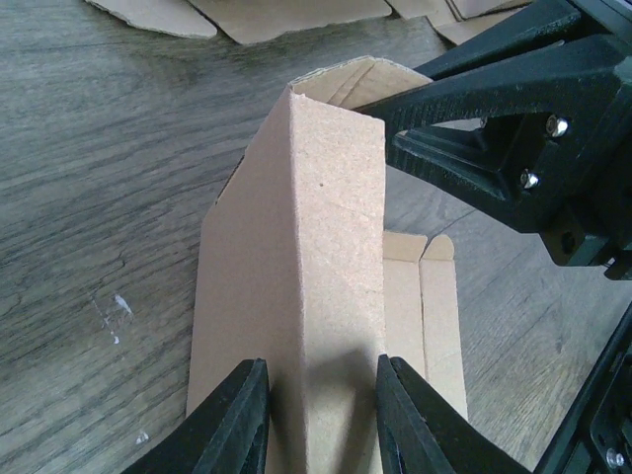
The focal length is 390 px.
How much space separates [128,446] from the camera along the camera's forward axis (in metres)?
0.178

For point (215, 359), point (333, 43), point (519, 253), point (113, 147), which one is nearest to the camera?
point (215, 359)

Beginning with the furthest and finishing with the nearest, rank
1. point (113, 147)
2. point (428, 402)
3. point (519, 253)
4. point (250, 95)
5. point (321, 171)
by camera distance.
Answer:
1. point (519, 253)
2. point (250, 95)
3. point (113, 147)
4. point (321, 171)
5. point (428, 402)

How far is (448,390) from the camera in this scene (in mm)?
276

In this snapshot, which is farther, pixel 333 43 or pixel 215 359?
pixel 333 43

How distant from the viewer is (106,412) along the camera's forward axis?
6.97 inches

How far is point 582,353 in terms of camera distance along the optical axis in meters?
0.370

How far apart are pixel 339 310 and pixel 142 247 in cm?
14.8

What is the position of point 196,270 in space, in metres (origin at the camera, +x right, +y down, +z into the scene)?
(-0.069, 0.016, 0.214)

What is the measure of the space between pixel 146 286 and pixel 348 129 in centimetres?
14.5

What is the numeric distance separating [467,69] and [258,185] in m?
0.081

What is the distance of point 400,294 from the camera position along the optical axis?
0.886 feet

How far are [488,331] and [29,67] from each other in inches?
13.83

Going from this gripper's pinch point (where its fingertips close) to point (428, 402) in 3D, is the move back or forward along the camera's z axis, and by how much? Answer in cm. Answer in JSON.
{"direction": "back", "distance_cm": 2.7}

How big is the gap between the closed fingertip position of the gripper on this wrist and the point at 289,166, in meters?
0.054

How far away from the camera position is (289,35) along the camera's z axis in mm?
292

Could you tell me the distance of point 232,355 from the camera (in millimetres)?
131

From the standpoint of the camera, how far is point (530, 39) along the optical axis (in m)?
0.125

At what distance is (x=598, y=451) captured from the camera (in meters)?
0.327

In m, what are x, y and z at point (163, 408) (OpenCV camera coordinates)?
(-0.077, 0.083, 0.189)

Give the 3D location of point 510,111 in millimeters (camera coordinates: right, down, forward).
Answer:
(58, -39, 116)

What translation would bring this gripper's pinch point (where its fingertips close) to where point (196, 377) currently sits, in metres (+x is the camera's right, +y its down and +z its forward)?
(-0.058, 0.029, 0.083)

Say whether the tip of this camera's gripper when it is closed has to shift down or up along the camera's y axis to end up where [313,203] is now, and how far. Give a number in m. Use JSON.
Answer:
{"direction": "up", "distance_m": 0.044}

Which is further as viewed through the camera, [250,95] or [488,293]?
[488,293]

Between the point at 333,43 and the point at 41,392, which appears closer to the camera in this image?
the point at 41,392

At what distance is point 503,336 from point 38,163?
0.342m

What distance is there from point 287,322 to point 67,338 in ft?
0.460
